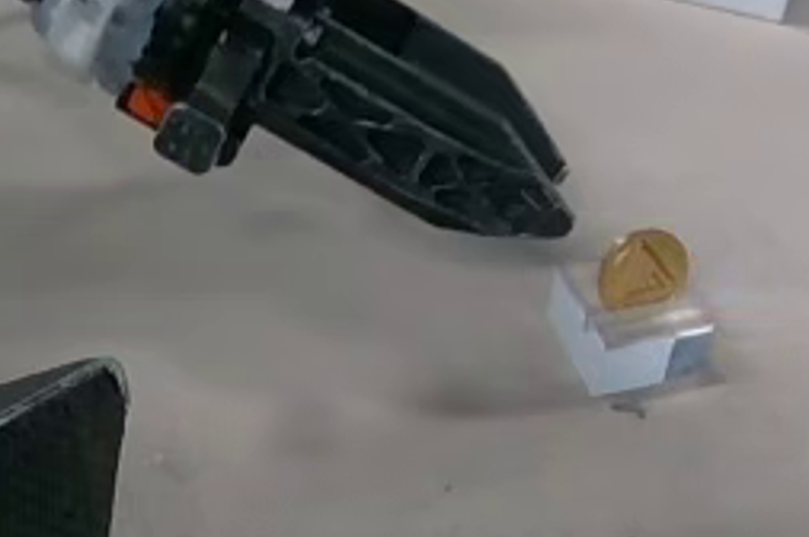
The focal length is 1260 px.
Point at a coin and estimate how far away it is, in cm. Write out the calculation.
Location: (650, 263)
Edge pixels: (634, 231), (649, 306)
Size in the image = √((649 - 634)² + (306 - 231)²) = 76 px
Physical size ≈ 1.8 cm
Distance from the camera = focal length × physical size / size in the image = 1260 × 1.8 / 76 = 29.8 cm
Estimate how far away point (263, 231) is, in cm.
32.9
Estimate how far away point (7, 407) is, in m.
0.081
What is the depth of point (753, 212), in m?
0.353
